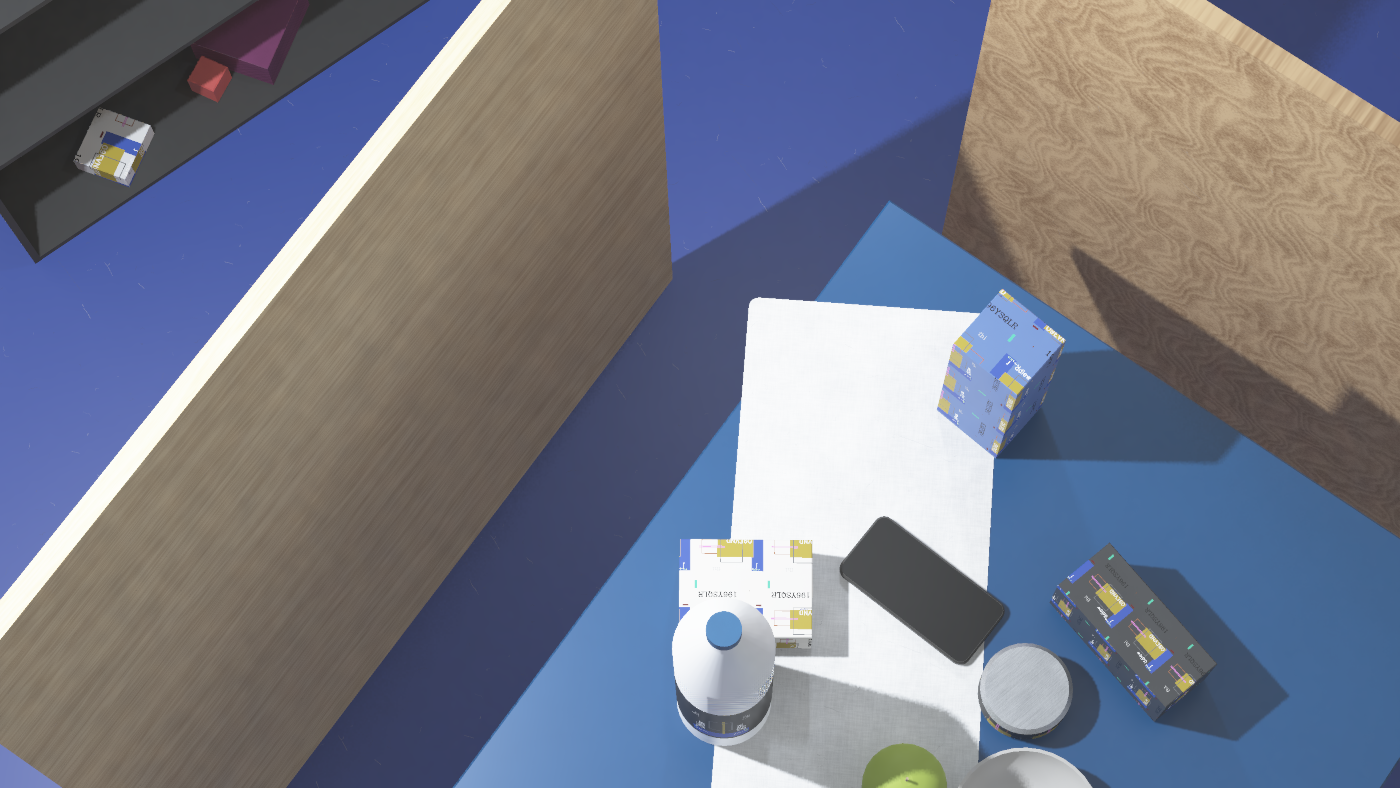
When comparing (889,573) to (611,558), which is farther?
(611,558)

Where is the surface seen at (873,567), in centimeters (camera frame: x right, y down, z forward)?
(16.2, 16.2, 269.3)

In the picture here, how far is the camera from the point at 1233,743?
104.39 inches

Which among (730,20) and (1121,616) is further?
(730,20)

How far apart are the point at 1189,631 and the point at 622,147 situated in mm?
783

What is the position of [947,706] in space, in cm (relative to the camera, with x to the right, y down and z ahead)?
(22.9, 28.9, 266.3)

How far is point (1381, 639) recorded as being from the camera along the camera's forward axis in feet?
8.787

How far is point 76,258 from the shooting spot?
3586 mm

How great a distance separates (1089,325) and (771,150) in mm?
547

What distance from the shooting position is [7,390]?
353.8 cm

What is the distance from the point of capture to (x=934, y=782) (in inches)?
101.54

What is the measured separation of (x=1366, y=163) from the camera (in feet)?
8.205

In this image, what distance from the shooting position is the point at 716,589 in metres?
2.646

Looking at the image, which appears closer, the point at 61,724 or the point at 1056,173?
the point at 61,724

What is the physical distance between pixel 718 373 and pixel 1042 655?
978mm

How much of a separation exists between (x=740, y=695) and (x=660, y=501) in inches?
42.09

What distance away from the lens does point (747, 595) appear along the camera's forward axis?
8.675ft
